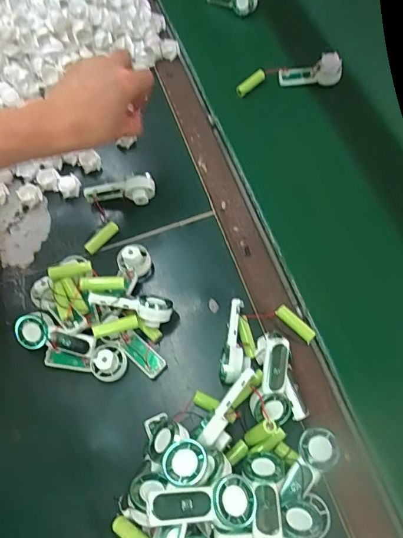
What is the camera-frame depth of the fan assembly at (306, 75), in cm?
65.8
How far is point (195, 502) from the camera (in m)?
0.338
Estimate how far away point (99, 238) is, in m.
0.542
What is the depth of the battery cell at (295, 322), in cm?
49.5
